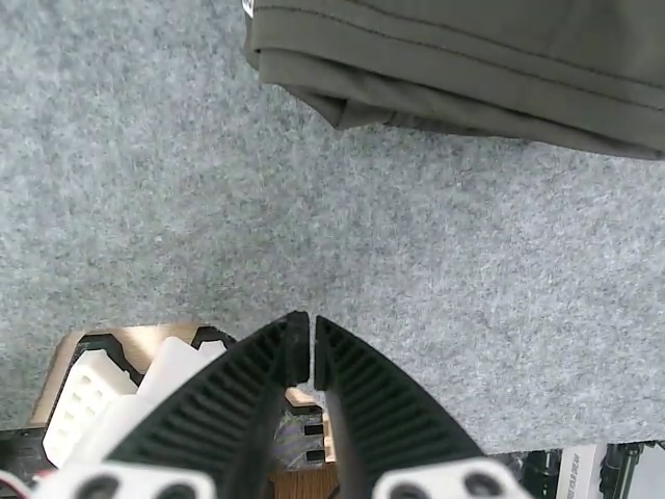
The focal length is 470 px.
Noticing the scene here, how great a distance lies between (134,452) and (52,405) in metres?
0.197

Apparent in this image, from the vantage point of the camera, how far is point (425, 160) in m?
0.208

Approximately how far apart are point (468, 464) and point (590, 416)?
0.227m

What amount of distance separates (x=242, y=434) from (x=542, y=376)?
0.686 ft

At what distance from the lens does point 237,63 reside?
0.620ft

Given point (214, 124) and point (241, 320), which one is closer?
point (214, 124)

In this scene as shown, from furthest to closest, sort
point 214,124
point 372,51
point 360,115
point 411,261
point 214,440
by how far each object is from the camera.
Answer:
1. point 411,261
2. point 214,124
3. point 360,115
4. point 372,51
5. point 214,440

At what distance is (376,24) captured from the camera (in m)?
0.142

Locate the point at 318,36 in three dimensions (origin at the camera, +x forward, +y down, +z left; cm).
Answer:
(13.9, -6.3, 0.7)

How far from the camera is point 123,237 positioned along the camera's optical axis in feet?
0.684

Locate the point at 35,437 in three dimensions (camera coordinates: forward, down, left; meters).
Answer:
(0.239, 0.096, 0.157)

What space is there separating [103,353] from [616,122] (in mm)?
232

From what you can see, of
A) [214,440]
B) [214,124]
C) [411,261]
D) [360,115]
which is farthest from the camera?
[411,261]

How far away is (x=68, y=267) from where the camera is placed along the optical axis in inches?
8.32

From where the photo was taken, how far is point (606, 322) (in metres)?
0.244

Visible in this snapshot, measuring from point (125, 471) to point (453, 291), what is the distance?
0.182 m

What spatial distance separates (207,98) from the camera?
19.2 centimetres

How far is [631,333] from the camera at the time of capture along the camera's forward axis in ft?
0.810

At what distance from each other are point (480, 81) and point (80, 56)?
0.152m

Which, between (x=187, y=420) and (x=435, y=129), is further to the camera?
(x=435, y=129)

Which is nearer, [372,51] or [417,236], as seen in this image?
[372,51]

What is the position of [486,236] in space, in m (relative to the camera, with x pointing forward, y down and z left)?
(0.222, -0.006, -0.068)

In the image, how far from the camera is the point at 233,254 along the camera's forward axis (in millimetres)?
215
